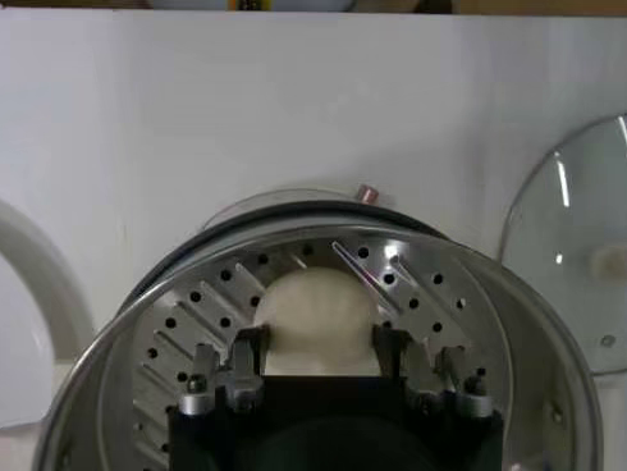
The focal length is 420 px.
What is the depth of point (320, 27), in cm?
36.2
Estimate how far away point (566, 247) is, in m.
0.431
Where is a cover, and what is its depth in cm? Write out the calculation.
Location: (605, 243)
Edge pixels: (603, 119), (603, 374)
Size in pixels = 374 − 119 = 255 px
Real size ≈ 27.8 cm
Depth = focal length × real size ÷ size in pixels = 420 × 27.8 ÷ 255 = 45.8 cm
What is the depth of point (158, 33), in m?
0.349
